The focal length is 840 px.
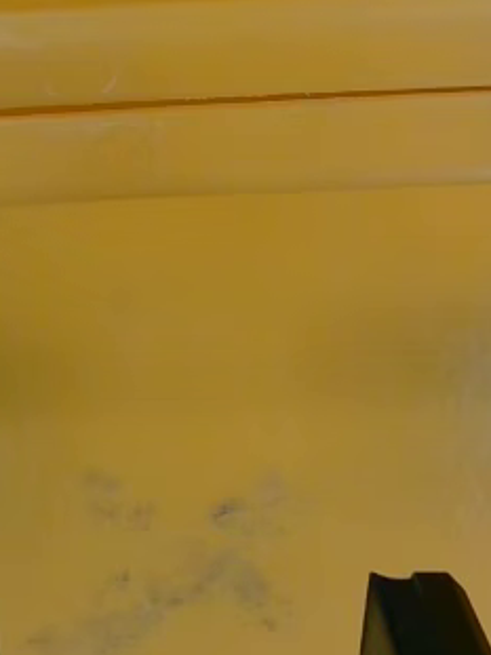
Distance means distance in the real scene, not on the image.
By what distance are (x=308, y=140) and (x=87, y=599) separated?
0.177 meters

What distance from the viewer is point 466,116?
12.6 cm

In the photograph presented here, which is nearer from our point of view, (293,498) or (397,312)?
(397,312)

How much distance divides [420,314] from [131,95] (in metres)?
0.116

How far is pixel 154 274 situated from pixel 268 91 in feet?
0.300

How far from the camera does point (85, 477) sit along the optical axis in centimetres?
23.5

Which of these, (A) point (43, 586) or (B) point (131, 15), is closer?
(B) point (131, 15)

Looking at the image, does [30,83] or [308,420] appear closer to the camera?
[30,83]

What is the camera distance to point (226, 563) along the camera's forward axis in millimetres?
251

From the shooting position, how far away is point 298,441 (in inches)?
9.14

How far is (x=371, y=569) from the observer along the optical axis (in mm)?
254

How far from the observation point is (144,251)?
0.671 ft

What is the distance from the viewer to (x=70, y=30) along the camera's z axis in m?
0.118

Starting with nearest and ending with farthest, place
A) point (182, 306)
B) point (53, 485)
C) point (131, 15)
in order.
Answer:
point (131, 15)
point (182, 306)
point (53, 485)

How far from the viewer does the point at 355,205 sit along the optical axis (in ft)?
0.661

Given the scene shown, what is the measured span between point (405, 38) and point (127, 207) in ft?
0.314

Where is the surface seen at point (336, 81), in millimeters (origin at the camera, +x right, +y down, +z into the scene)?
(14, -37, 123)

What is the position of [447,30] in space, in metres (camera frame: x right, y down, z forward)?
(0.030, -0.044, 0.120)

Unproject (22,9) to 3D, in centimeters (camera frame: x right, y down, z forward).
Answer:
(-3.4, -4.8, 11.9)

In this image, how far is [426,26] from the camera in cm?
11.9

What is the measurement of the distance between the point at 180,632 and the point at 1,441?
0.270 feet

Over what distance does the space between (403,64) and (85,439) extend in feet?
0.474

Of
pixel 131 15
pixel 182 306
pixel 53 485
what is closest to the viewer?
pixel 131 15
